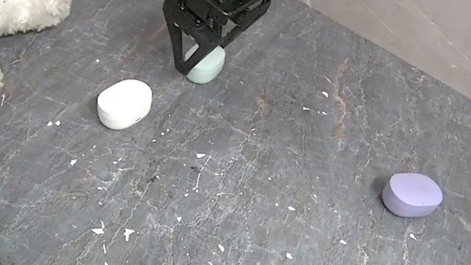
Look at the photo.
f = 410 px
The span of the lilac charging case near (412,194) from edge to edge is 2.5 inches.
